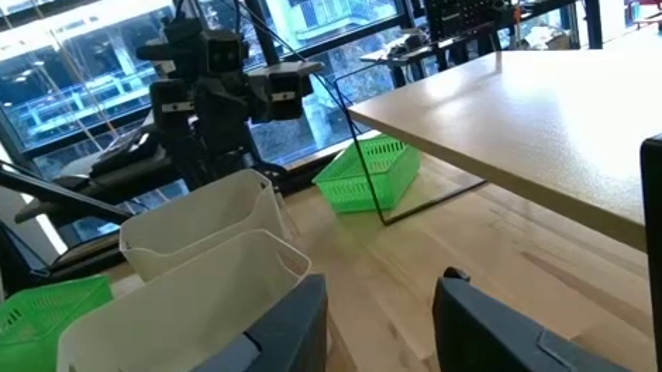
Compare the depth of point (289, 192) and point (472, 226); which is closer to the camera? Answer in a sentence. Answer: In this photo, of point (289, 192) and point (472, 226), the one closer to the camera is point (472, 226).
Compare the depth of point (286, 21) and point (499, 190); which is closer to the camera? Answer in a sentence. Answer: In this photo, of point (286, 21) and point (499, 190), the one closer to the camera is point (499, 190).
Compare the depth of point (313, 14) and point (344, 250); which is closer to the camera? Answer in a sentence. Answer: In this photo, of point (313, 14) and point (344, 250), the one closer to the camera is point (344, 250).
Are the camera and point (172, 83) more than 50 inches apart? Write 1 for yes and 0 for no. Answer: 0
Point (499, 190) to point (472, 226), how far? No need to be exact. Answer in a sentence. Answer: The segment joining point (499, 190) and point (472, 226) has a length of 3 inches.
